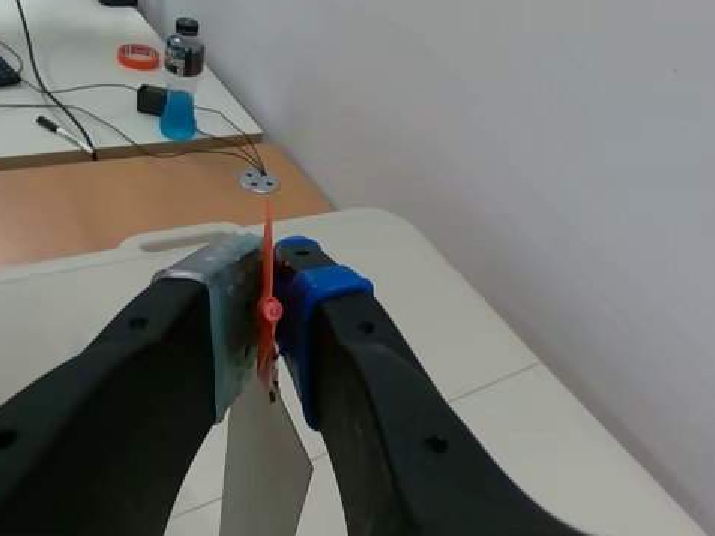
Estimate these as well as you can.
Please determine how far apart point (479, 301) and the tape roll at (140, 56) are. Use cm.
102.9cm
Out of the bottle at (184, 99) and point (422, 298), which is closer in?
point (422, 298)
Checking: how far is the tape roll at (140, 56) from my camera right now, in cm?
128.8cm
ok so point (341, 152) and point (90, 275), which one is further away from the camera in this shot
point (341, 152)
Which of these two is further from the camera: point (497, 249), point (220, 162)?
point (220, 162)
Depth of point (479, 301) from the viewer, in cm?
65.7cm
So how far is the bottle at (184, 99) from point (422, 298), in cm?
69.2cm
